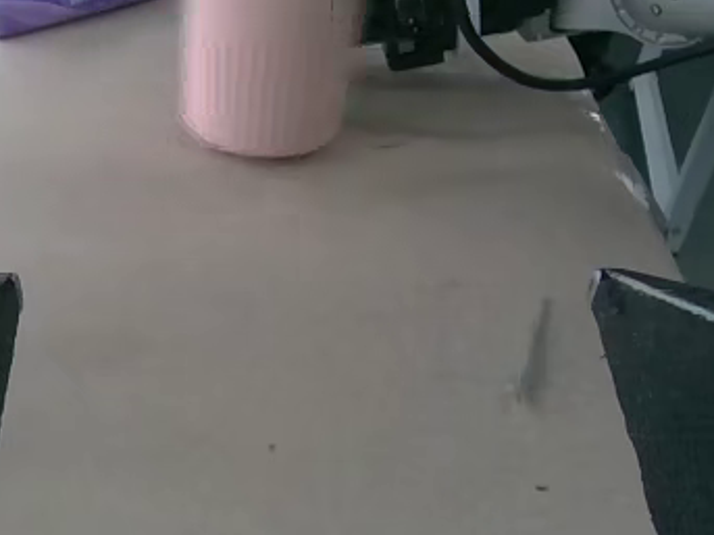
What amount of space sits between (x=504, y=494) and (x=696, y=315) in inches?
7.05

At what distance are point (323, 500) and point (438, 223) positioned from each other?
152mm

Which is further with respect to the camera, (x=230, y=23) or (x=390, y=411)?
(x=230, y=23)

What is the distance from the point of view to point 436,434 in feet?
0.886

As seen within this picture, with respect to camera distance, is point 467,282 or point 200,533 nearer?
point 200,533

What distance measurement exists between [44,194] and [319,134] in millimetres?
131

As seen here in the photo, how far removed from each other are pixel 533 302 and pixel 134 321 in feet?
0.494

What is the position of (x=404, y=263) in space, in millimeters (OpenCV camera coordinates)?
(19, -2, 338)

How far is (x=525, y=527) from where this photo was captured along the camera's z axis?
0.247 m

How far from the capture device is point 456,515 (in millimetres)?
248

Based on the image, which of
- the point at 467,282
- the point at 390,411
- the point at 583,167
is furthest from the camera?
the point at 583,167

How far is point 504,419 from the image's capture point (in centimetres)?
27.8

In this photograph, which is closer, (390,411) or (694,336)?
(694,336)

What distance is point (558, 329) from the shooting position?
1.033 ft

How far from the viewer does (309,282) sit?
0.322 m

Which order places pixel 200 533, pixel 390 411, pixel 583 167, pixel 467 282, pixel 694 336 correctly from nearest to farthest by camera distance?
1. pixel 694 336
2. pixel 200 533
3. pixel 390 411
4. pixel 467 282
5. pixel 583 167

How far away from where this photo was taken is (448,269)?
1.105 feet

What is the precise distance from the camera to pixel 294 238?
1.125 feet

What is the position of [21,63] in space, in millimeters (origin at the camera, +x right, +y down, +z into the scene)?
(-190, -117, 445)

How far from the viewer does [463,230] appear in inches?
14.14

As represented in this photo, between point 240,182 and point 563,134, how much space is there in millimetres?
171

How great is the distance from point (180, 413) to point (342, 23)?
0.630 feet

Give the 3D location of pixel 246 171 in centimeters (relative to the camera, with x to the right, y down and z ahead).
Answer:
(-5.1, -4.4, 37.8)
